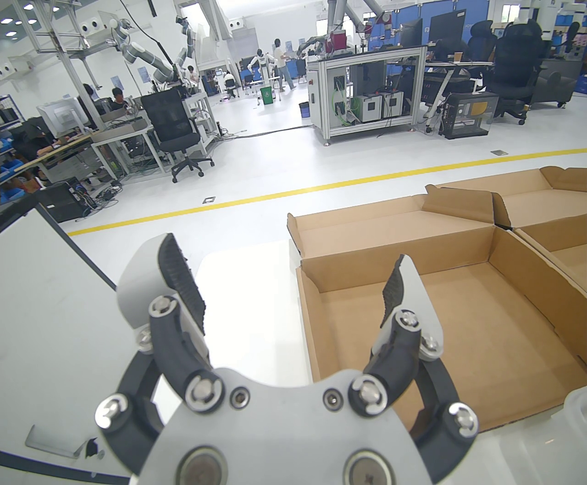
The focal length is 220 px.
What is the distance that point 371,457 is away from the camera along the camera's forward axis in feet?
0.16

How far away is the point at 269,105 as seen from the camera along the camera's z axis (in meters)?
5.16

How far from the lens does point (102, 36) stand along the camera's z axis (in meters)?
2.99

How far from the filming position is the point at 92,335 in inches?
18.02

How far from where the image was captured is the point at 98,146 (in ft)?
10.19

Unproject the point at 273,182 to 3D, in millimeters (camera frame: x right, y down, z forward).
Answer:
(-125, -672, 2352)

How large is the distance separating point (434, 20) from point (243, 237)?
10.402ft

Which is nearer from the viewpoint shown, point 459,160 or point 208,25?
point 459,160

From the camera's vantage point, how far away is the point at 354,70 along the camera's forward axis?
2.65m

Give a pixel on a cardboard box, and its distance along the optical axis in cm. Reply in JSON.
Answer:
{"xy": [458, 321], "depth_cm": 28.5}

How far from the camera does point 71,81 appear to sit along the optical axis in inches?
129.14

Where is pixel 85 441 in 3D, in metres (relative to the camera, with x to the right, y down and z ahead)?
(-0.369, 0.360, 0.356)

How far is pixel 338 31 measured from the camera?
7.824 feet

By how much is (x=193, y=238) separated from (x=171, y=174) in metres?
1.86

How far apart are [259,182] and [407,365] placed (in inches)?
97.44

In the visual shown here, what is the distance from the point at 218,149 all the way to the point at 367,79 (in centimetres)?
238.7

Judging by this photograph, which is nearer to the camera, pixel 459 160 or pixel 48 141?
pixel 459 160

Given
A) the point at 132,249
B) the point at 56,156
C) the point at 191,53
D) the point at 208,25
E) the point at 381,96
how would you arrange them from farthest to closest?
the point at 208,25
the point at 191,53
the point at 56,156
the point at 381,96
the point at 132,249
